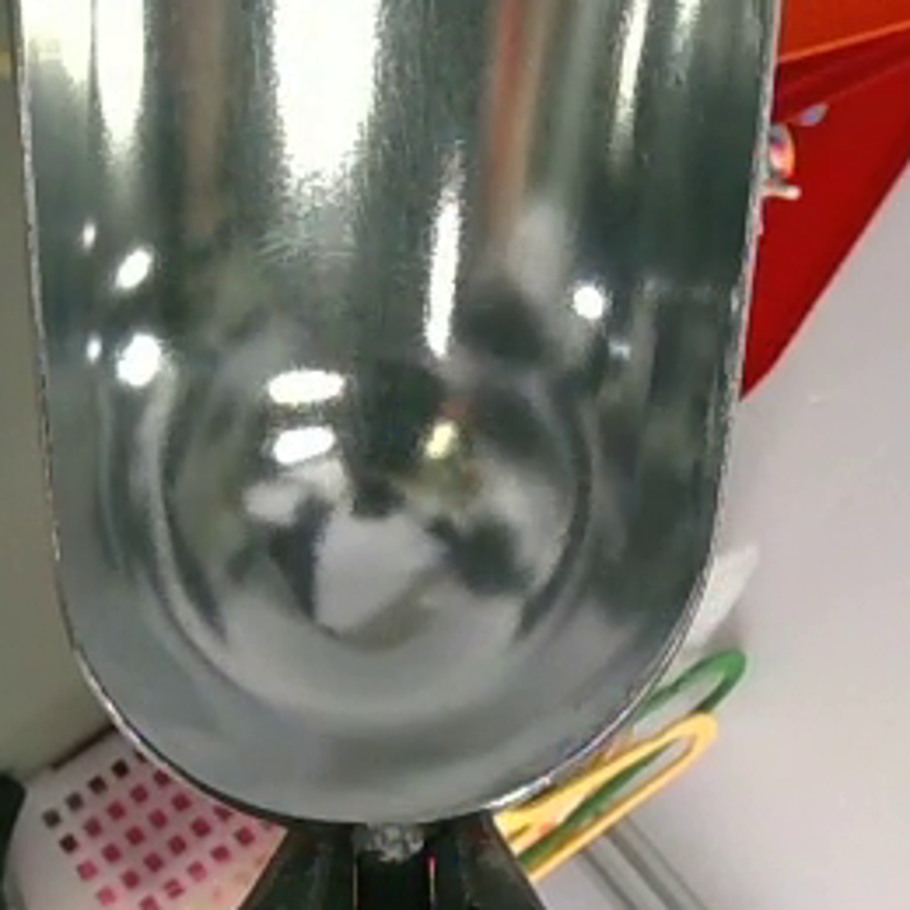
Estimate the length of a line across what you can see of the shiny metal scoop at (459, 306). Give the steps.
Physical size: about 5.9 cm
Endpoints: (40, 306), (743, 306)
Apparent size = 743 - 40 = 703 px
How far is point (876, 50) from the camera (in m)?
0.373
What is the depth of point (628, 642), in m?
0.123
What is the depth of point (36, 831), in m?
0.519
